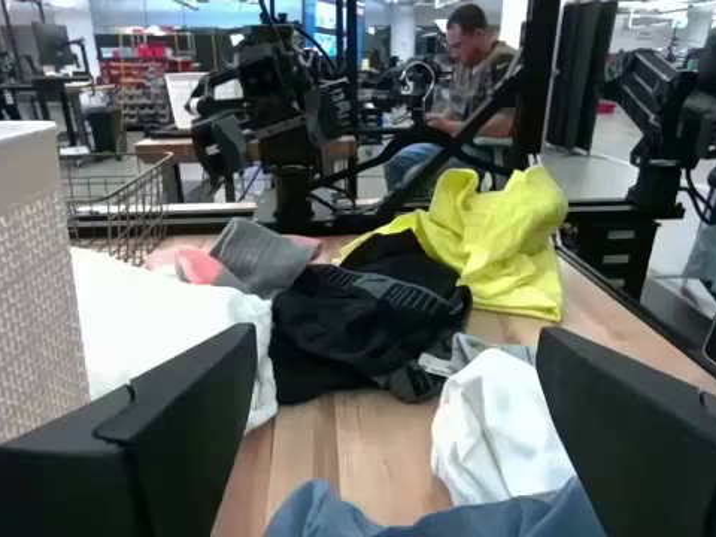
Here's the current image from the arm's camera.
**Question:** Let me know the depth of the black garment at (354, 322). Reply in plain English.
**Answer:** The camera is 16.6 in from the black garment at (354, 322).

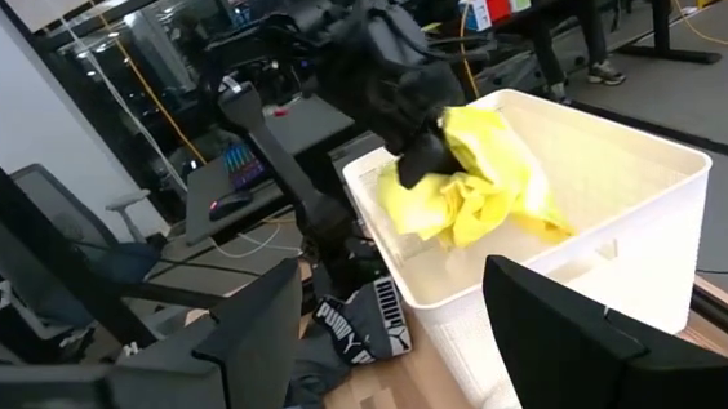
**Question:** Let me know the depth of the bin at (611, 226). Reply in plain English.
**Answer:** The camera is 13.8 in from the bin at (611, 226).

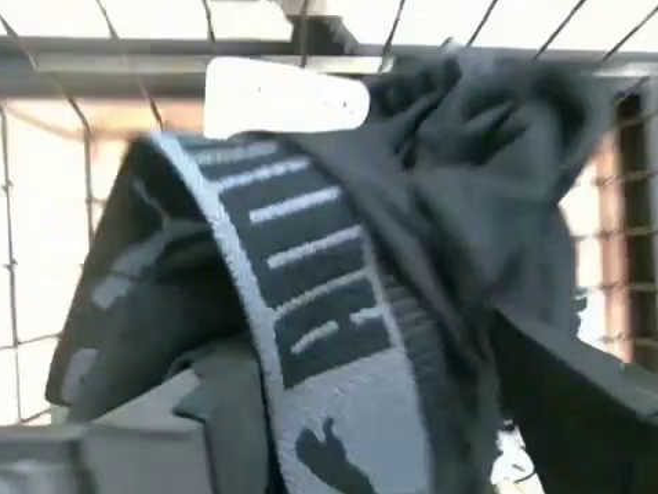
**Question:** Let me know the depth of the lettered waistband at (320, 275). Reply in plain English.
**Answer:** The camera is 3.4 in from the lettered waistband at (320, 275).

